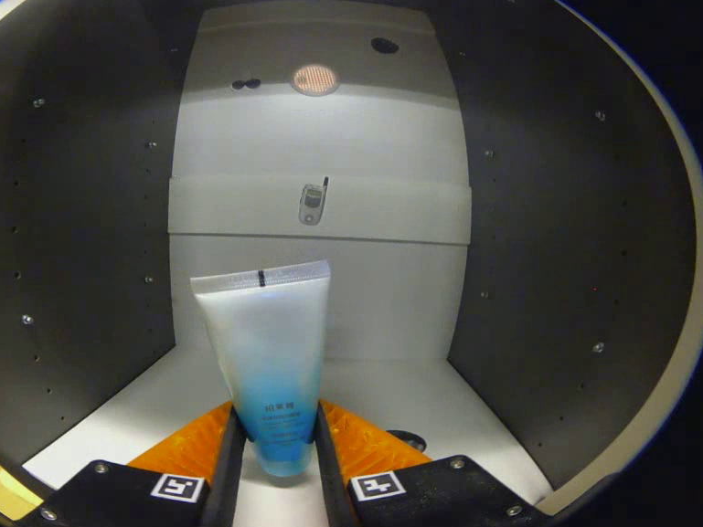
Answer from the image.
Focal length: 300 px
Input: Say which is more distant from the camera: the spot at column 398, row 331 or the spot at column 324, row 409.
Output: the spot at column 398, row 331
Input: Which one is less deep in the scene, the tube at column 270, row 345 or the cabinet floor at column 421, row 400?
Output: the tube
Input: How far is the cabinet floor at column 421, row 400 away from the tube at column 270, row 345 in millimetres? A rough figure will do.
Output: approximately 220 mm
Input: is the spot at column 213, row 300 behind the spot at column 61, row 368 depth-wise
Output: nope
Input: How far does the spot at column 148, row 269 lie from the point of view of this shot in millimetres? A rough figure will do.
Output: approximately 245 mm
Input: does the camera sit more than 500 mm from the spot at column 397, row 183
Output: nope
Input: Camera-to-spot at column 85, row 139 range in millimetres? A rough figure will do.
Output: approximately 135 mm
